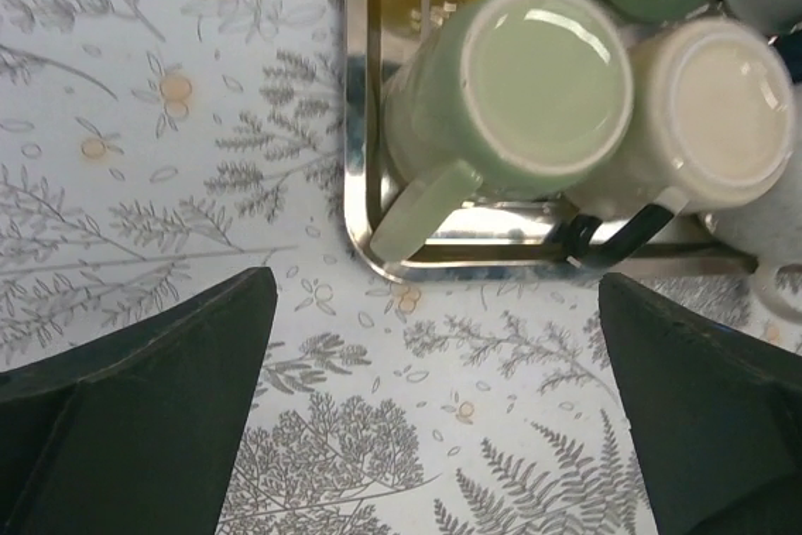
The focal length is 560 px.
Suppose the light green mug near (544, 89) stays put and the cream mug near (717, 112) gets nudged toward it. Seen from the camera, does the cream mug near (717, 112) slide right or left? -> Left
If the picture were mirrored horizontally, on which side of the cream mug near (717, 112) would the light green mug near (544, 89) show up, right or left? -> Right
